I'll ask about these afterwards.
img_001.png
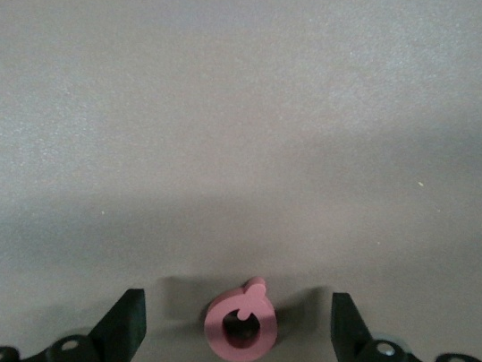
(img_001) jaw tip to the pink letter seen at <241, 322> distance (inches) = 0.2
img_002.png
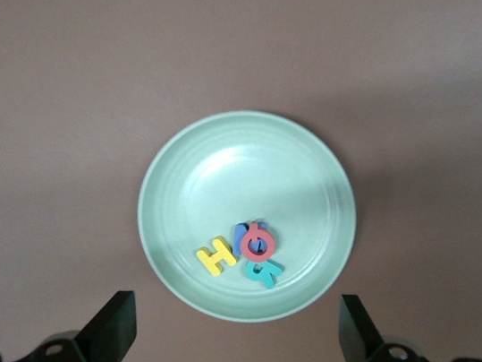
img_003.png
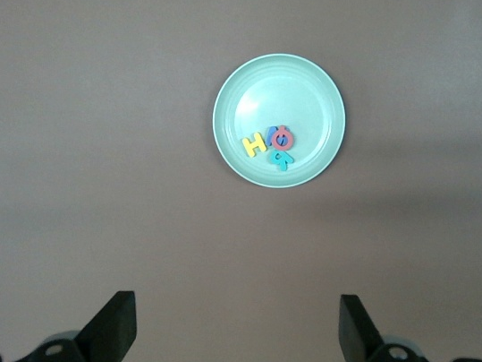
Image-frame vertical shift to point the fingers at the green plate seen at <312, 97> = up
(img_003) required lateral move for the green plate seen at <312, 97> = right
